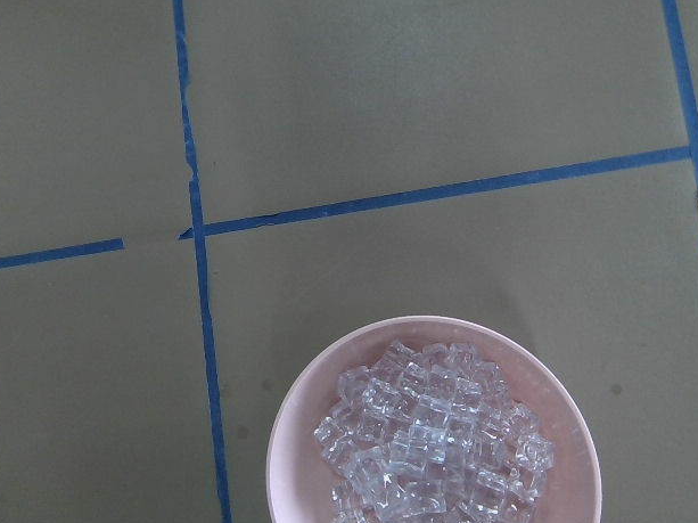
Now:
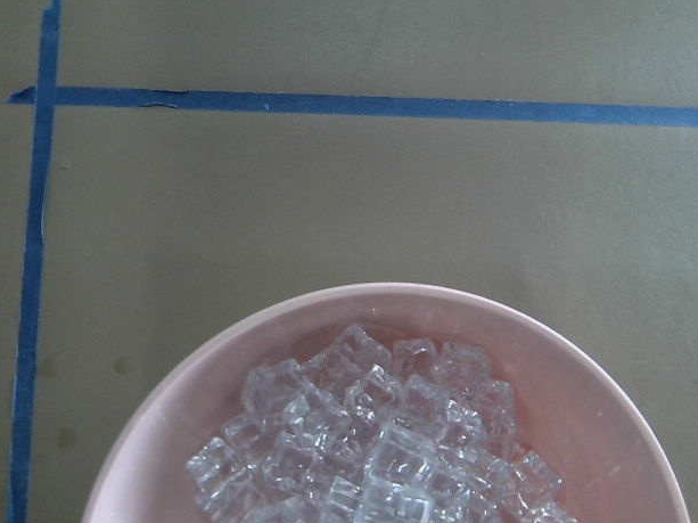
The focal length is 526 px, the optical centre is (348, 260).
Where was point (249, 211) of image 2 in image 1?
[326, 279]
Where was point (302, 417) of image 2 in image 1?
[372, 397]
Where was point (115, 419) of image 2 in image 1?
[268, 417]
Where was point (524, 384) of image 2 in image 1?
[501, 362]
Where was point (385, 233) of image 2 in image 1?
[411, 278]
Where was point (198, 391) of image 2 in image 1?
[312, 389]
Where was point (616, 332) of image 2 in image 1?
[577, 319]
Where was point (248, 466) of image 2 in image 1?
[348, 432]
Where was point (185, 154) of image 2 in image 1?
[282, 251]
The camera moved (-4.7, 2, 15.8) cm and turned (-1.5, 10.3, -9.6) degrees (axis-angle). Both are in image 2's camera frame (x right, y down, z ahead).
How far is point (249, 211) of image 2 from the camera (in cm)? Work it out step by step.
Same point in image 1: (326, 279)
Lens distortion: small
Without the rotation = (326, 279) rotated by (1.5, -10.3, 9.6) degrees = (228, 253)
Disparity in y = 253 - 211 = 42 px
Pixels from centre = 253 - 260 = -7 px
Depth = (focal length * move down - pixels from centre * move ahead) / disparity = (526 * 2 - (-7) * 15.8) / 42 = (1052 - (-110.6)) / 42 = 1162.6 / 42 = 27.7 cm
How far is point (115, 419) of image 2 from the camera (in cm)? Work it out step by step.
Same point in image 1: (268, 417)
Lens distortion: small
Without the rotation = (268, 417) rotated by (1.5, -10.3, 9.6) degrees = (143, 385)
Disparity in y = 385 - 419 = -34 px
Pixels from centre = 385 - 260 = 125 px
Depth = (focal length * move down - pixels from centre * move ahead) / disparity = (526 * 2 - 125 * 15.8) / (-34) = (1052 - 1975) / (-34) = -923 / (-34) = 27.1 cm
